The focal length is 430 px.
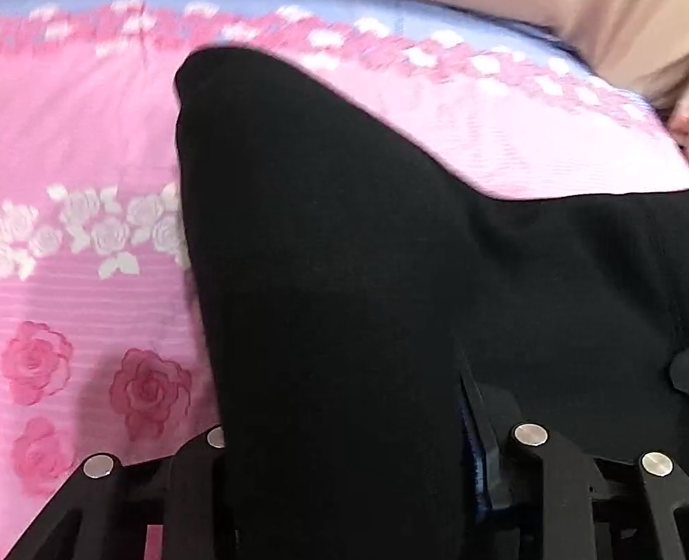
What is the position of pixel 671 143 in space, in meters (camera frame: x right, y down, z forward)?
(0.508, -0.206, 0.500)

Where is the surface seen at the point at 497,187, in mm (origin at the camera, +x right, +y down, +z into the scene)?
(111, -66, 293)

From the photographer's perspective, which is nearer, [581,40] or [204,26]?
[204,26]

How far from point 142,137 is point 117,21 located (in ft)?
0.68

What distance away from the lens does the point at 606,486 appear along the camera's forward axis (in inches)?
2.57

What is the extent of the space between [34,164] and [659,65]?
31.42 inches

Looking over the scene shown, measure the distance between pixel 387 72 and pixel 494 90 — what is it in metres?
0.12

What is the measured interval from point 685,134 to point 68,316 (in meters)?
0.78

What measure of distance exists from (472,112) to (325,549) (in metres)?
0.37

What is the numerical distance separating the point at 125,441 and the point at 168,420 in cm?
2.0

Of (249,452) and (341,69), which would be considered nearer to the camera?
(249,452)

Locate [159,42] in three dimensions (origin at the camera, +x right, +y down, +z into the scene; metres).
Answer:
(-0.167, -0.202, 0.308)

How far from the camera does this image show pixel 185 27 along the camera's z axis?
1.091ft

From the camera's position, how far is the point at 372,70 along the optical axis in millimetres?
355

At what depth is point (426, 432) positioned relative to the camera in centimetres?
8.4

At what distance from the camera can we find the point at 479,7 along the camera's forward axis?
1.532ft

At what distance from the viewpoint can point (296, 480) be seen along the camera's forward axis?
73 mm

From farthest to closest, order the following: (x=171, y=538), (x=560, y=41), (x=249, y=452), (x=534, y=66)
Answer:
(x=560, y=41)
(x=534, y=66)
(x=249, y=452)
(x=171, y=538)

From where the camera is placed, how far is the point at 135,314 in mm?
172

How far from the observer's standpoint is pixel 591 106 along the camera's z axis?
46.9 centimetres

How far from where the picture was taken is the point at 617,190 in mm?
349

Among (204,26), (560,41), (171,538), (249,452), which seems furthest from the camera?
(560,41)

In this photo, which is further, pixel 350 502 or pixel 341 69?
pixel 341 69
